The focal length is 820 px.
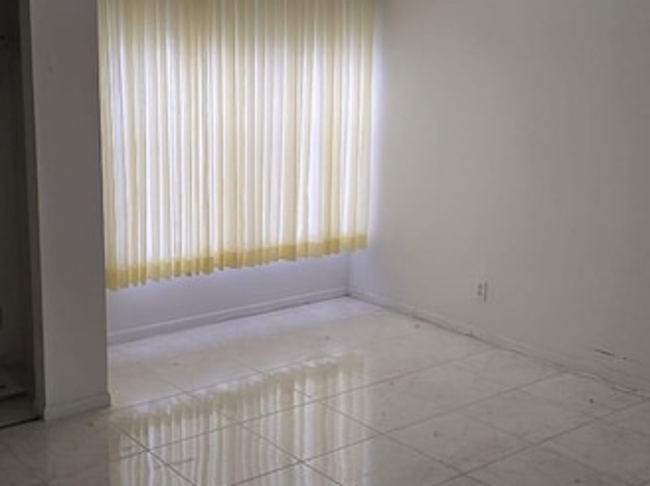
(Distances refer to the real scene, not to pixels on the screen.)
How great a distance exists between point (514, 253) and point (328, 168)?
4.29 ft

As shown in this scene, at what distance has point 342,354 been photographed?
466 centimetres

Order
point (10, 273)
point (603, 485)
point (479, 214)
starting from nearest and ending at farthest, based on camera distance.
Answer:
point (603, 485)
point (10, 273)
point (479, 214)

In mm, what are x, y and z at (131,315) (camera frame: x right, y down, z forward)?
(-1127, 417, 4754)

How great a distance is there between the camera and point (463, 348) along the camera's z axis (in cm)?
478

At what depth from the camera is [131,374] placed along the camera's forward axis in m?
4.25

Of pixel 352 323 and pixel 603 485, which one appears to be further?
pixel 352 323

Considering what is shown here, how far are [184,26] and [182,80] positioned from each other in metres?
0.29

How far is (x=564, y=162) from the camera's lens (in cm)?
435

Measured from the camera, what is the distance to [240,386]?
4148mm

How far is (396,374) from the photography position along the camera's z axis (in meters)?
4.36

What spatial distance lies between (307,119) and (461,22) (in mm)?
1088

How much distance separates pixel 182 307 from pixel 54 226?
5.19 ft

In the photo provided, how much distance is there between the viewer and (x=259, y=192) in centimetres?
501

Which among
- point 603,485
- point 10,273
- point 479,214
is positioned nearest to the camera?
point 603,485

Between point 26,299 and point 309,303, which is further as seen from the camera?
point 309,303

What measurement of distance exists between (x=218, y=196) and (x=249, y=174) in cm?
25

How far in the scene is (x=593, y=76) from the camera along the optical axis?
416 cm

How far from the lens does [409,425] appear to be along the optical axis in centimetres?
373

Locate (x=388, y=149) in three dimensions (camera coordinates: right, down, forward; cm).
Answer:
(40, -61, 536)

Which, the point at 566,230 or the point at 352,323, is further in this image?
the point at 352,323

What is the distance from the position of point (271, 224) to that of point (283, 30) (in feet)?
3.88

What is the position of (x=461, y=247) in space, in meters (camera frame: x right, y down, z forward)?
(0.81, 0.03, 4.98)
